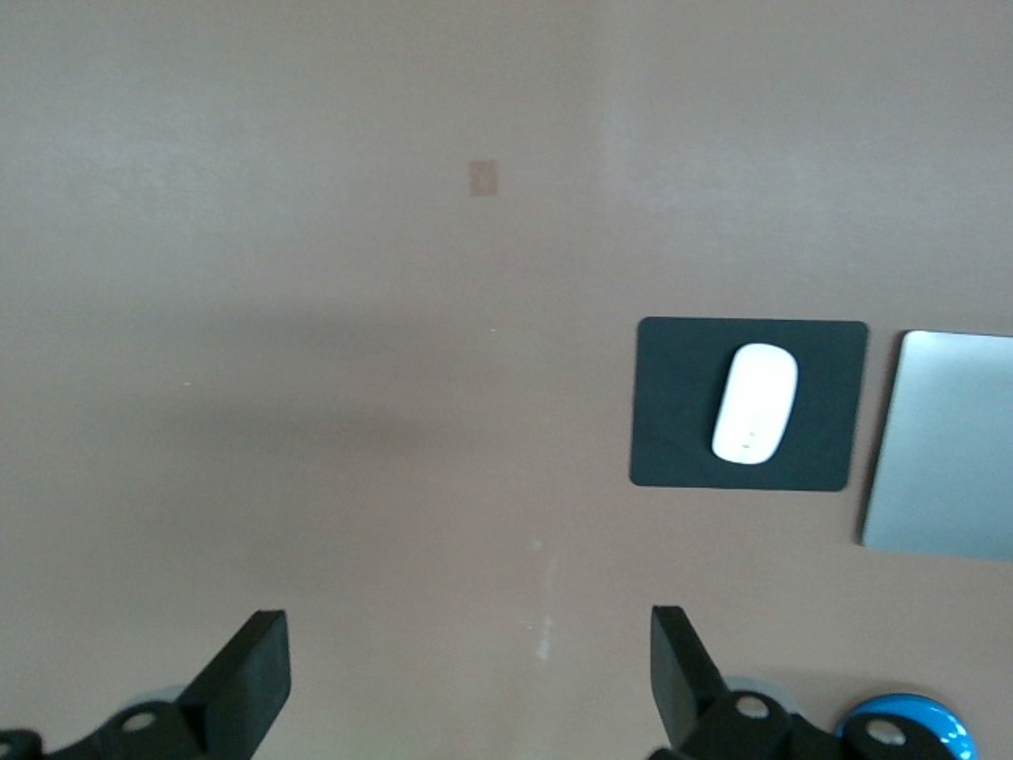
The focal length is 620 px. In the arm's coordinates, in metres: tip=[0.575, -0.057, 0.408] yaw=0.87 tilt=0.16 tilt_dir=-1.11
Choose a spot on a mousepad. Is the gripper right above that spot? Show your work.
Mousepad: pixel (684, 355)
Going straight down, the gripper lands at: (528, 350)
Gap right in the image ~ 0.143 m
Gap up in the image ~ -0.005 m
Image right, in the arm's axes = (cos(yaw), sin(yaw)) = (cos(0.87), sin(0.87)) = (0.645, 0.764)
Image up, in the arm's axes = (-sin(yaw), cos(yaw)) = (-0.764, 0.645)
Move = gap right * image right + gap up * image up = 0.143 * (0.645, 0.764) + (-0.005) * (-0.764, 0.645) = (0.096, 0.106) m
New position = tip + move = (0.575, -0.057) + (0.096, 0.106) = (0.671, 0.049) m
Distance to move = sqrt(0.096**2 + 0.106**2) = 0.143 m
Lined up (within 0.02 m)? 0.143 >= 0.02, so no
